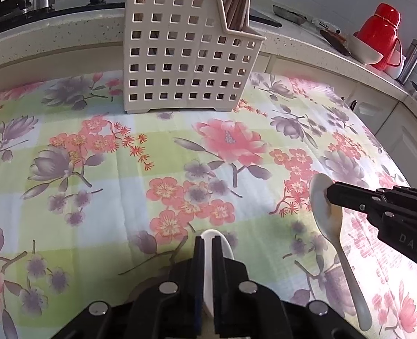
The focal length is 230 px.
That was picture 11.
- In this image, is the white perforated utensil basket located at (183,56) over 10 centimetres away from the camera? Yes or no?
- Yes
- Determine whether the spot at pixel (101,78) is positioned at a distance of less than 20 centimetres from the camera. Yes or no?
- No
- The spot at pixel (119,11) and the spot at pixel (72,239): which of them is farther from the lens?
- For the spot at pixel (119,11) versus the spot at pixel (72,239), the deeper object is the spot at pixel (119,11).
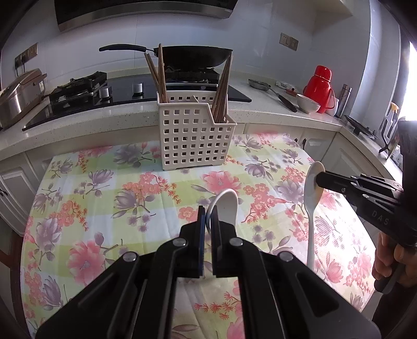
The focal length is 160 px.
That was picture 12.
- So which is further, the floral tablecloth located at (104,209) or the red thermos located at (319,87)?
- Of the floral tablecloth located at (104,209) and the red thermos located at (319,87), the one farther from the camera is the red thermos.
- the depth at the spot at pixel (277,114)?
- The estimated depth of the spot at pixel (277,114) from the camera is 43 centimetres.
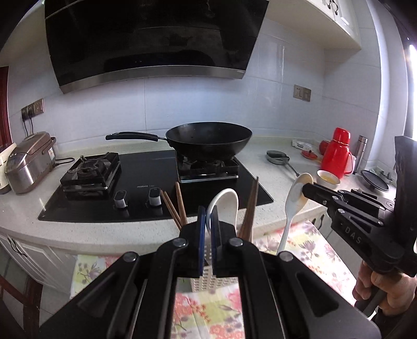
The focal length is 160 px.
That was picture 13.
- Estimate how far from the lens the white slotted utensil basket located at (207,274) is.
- The image puts the white slotted utensil basket located at (207,274) at a depth of 25 centimetres.
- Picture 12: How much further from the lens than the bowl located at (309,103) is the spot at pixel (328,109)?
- The range offset of the spot at pixel (328,109) beyond the bowl located at (309,103) is 15 centimetres.
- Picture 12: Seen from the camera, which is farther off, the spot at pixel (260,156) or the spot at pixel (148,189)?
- Of the pair the spot at pixel (260,156) and the spot at pixel (148,189), the one farther out is the spot at pixel (260,156).
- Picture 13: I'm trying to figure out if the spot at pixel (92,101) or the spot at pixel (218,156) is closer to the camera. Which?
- For the spot at pixel (92,101) versus the spot at pixel (218,156), closer to the camera is the spot at pixel (218,156).
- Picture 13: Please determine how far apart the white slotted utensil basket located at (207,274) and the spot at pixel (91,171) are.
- The 3D distance between the white slotted utensil basket located at (207,274) and the spot at pixel (91,171) comes to 50 centimetres.
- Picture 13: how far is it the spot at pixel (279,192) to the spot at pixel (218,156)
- The vector from the spot at pixel (279,192) to the spot at pixel (218,156) has a length of 24 centimetres.
